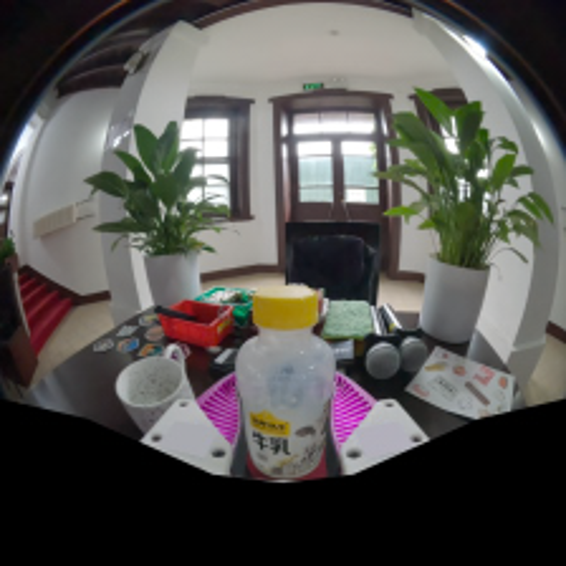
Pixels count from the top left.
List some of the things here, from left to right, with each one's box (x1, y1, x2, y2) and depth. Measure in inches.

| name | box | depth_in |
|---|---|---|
| potted green plant | [86, 121, 230, 306] | 17.2 |
| small round sticker | [93, 339, 114, 354] | 14.2 |
| white speckled mug | [116, 344, 195, 432] | 8.9 |
| small round sticker | [139, 313, 159, 326] | 19.6 |
| small round sticker | [144, 326, 164, 341] | 16.9 |
| red plastic basket | [159, 301, 232, 349] | 14.9 |
| green plastic basket | [195, 286, 253, 326] | 17.8 |
| black office chair | [286, 222, 379, 306] | 32.5 |
| green sponge | [321, 301, 374, 339] | 15.7 |
| black and silver microphone | [364, 311, 402, 379] | 10.5 |

